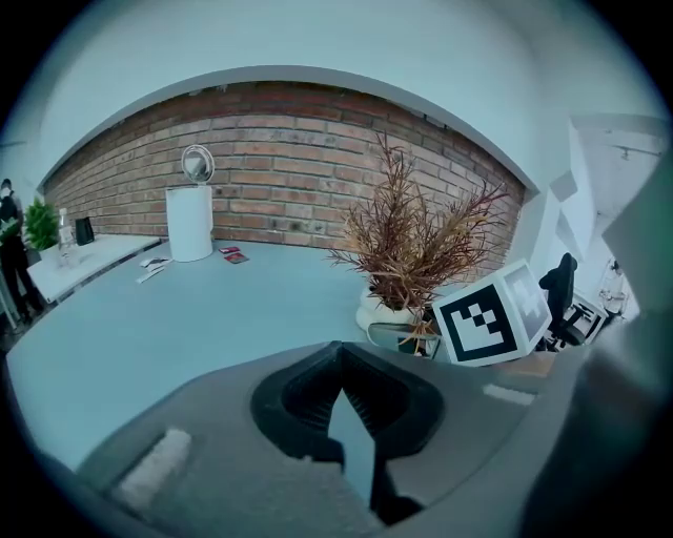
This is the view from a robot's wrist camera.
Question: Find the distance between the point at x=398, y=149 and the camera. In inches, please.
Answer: The camera is 21.1 inches from the point at x=398, y=149.

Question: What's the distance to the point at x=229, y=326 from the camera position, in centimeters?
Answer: It's about 21.8 centimeters away.

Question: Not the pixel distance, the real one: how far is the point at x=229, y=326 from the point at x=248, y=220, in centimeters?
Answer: About 49.3 centimeters, straight-line.

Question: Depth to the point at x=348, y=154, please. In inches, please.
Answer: Close to 20.9 inches.

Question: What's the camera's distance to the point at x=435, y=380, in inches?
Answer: The camera is 2.1 inches from the point at x=435, y=380.

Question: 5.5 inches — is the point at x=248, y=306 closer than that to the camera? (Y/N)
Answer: N

